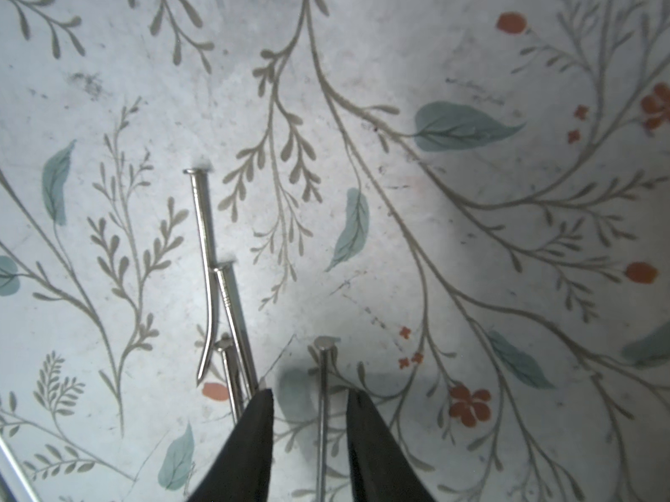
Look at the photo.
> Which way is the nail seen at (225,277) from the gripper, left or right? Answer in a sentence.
Measured against the claw, the nail seen at (225,277) lies left.
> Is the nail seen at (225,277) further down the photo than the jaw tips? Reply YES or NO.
NO.
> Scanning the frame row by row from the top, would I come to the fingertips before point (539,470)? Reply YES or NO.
YES.
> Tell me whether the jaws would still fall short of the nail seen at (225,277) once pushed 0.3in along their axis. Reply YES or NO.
YES
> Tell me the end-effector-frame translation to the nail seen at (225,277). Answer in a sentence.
Measured from the fingertips in the end effector's frame, the nail seen at (225,277) lies 1.2in to the left, 1.4in up and 0.7in forward.
